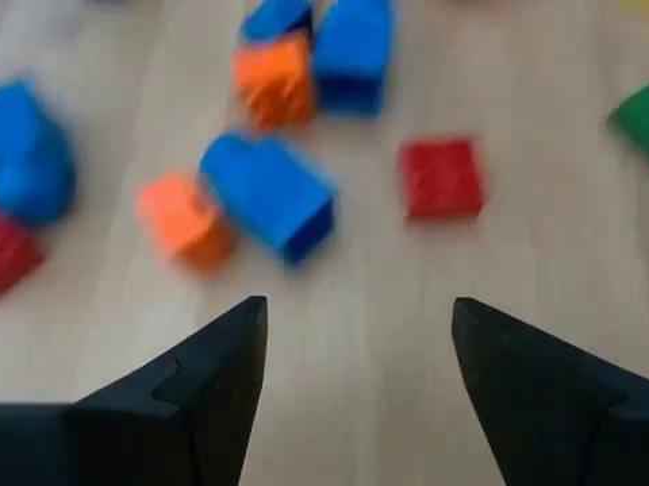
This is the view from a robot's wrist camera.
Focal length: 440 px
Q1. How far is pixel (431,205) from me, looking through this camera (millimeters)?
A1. about 176 mm

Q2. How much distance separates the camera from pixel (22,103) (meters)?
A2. about 0.189 m

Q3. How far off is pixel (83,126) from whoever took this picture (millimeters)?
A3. about 222 mm

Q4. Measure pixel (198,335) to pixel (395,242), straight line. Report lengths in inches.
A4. about 4.8 in

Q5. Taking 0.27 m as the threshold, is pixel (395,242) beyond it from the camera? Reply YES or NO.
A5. NO

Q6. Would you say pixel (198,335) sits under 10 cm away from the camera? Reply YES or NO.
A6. YES

